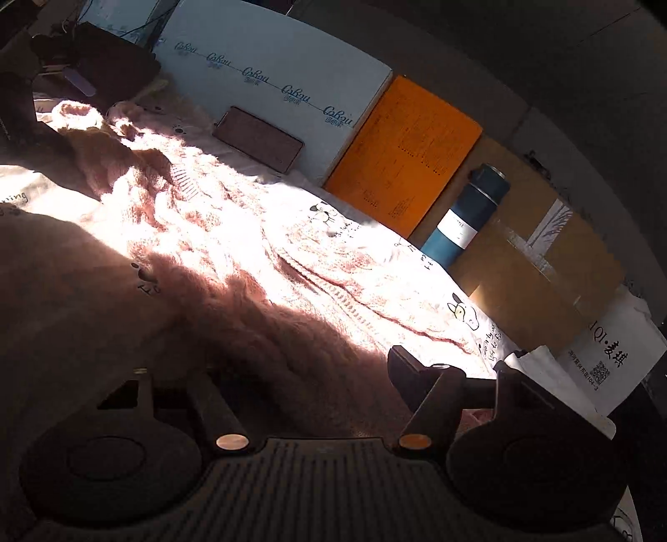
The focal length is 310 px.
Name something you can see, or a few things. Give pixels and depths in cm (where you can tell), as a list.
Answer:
- pink knitted sweater (250, 259)
- blue flask (463, 221): 46.4 cm
- orange board (400, 154): 54.4 cm
- cartoon-print sheet (463, 313): 39.2 cm

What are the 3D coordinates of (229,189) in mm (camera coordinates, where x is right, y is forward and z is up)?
(-99, 309, 93)

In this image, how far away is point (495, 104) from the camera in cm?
311.0

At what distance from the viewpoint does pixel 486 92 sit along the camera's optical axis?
3.09 metres

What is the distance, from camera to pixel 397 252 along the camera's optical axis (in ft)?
1.43

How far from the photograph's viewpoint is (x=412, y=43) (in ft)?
10.14

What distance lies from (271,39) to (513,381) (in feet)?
2.01

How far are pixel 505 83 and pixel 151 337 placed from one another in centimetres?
453.2

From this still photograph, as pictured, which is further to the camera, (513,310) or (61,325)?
(513,310)

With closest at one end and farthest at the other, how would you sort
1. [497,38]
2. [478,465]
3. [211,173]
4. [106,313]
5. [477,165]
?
[478,465] < [106,313] < [211,173] < [477,165] < [497,38]

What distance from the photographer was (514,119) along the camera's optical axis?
309.8cm

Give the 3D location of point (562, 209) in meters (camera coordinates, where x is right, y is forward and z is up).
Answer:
(0.446, 0.443, 0.126)

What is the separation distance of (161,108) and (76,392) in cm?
54.4

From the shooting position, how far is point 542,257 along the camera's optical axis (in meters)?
0.48

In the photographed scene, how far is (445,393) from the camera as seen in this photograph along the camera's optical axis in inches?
2.95

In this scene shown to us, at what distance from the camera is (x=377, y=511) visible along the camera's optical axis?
0.04 metres

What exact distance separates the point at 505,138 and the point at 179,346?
4.34m
